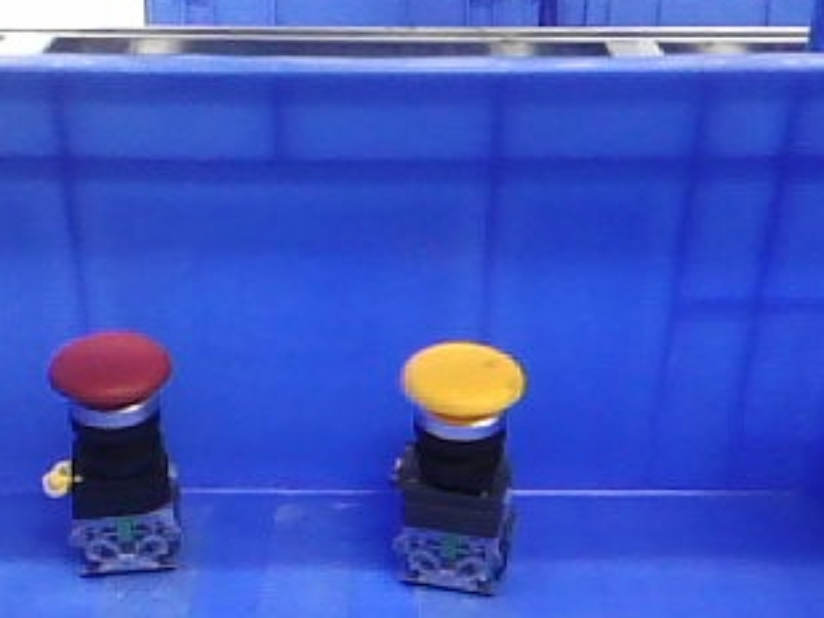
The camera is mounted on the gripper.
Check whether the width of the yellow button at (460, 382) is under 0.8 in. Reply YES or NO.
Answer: NO
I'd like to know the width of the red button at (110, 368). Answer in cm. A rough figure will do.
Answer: 4 cm
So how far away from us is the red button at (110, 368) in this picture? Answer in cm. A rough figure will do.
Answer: 40 cm
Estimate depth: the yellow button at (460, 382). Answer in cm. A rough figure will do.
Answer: 39 cm
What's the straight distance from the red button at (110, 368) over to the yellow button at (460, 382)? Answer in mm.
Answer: 107 mm
